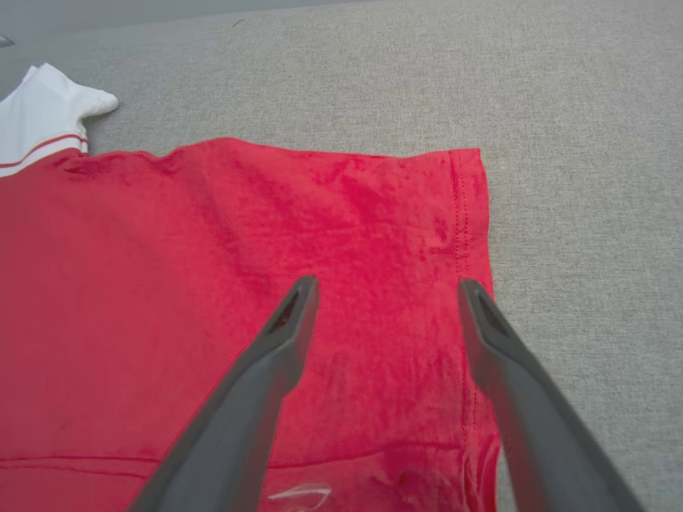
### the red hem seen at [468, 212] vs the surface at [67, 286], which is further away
surface at [67, 286]

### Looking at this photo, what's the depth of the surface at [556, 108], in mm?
219

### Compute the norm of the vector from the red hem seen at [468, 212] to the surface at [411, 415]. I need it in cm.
10.5

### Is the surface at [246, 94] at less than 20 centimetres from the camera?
no

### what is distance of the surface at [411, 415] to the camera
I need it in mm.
156

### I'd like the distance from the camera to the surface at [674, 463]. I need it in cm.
13.6

